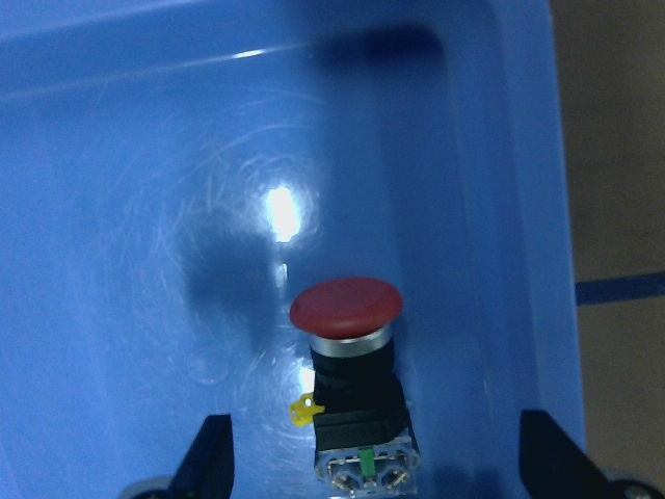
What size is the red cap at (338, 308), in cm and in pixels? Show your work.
Actual span: about 3.9 cm
Opposite edges: (291, 308), (401, 308)
Span in the image = 401 - 291 = 110 px
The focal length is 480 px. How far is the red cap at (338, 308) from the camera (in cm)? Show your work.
Depth = focal length * actual span / span in the image = 480 * 3.9 / 110 = 17.0 cm
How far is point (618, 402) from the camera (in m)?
0.187
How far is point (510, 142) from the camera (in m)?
0.162
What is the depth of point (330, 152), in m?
0.167
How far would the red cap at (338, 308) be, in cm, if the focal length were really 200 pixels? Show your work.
Depth = focal length * actual span / span in the image = 200 * 3.9 / 110 = 7.1 cm
